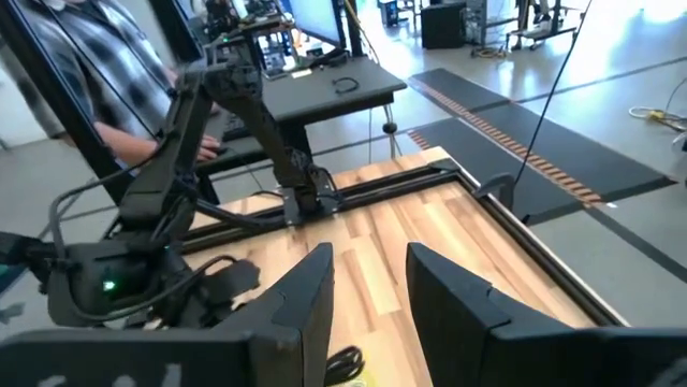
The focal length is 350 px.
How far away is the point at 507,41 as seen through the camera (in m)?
4.680

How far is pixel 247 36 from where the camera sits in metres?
3.501

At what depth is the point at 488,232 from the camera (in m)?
0.692

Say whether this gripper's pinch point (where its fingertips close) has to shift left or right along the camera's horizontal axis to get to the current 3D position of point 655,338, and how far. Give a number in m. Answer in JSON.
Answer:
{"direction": "right", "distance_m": 0.022}

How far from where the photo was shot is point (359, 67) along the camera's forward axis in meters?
1.331

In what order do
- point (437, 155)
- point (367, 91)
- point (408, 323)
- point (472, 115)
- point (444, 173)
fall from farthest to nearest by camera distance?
point (472, 115) > point (367, 91) > point (437, 155) > point (444, 173) > point (408, 323)

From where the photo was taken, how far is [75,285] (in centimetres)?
31.1

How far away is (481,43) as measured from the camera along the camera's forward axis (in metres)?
4.848

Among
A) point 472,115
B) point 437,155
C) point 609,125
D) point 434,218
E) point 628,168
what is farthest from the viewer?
point 472,115

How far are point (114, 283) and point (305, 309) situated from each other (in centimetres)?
33.8

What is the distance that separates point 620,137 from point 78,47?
3166mm

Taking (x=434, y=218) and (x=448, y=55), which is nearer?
(x=434, y=218)

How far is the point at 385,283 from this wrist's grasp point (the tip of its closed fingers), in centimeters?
54.7

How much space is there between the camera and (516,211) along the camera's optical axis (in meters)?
2.016

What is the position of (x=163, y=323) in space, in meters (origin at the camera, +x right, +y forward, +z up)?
(-0.174, 0.341, -0.125)

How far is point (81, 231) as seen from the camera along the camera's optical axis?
8.819 ft

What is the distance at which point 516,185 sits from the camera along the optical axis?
7.268ft

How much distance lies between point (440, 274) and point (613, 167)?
2.746 metres

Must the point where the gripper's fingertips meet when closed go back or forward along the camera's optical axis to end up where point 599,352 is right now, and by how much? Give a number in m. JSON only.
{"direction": "back", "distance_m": 0.071}

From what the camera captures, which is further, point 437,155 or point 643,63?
point 643,63

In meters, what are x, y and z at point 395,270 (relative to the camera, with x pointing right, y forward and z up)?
(0.105, 0.655, -0.140)

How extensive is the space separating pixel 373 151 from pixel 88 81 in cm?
208.1

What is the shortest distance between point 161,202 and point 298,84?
1005 mm

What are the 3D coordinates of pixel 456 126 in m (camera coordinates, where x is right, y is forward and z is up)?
(1.030, 3.045, 0.615)

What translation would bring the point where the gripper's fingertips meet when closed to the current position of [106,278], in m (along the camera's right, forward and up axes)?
(-0.228, 0.211, -0.058)

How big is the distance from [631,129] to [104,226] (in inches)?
160.53

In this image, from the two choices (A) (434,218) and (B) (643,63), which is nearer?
(A) (434,218)
